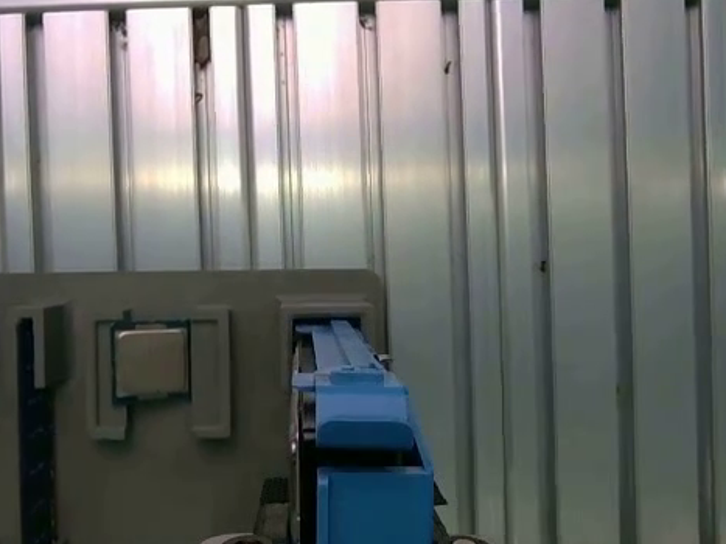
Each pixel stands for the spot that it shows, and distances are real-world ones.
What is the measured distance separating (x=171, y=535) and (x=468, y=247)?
19.6 cm

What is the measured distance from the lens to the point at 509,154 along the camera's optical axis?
0.31 meters

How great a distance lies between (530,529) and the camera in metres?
0.31

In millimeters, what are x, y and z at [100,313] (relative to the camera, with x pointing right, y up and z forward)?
(-120, -19, 273)

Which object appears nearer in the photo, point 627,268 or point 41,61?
point 41,61

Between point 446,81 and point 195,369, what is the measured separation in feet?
0.60

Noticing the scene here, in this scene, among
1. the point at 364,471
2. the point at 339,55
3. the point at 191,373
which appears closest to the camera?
the point at 364,471

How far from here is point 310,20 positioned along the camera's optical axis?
294mm

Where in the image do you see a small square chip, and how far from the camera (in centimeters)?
(151, 359), 27.1 centimeters

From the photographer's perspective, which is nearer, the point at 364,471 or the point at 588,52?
the point at 364,471

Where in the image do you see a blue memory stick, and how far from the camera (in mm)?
[34, 432], 262 mm

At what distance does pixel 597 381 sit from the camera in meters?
0.31

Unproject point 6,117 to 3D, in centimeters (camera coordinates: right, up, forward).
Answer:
(-17.0, 7.4, 27.9)

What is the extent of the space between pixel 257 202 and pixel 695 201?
0.706ft

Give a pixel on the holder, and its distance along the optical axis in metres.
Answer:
(232,510), 0.285 metres

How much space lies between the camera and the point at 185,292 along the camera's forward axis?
0.28m

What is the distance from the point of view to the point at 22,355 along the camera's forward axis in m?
0.25

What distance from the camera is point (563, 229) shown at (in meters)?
0.31

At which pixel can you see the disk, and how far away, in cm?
(356, 463), 11.5 cm

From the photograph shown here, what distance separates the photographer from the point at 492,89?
1.006 ft

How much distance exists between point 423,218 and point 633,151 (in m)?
0.11
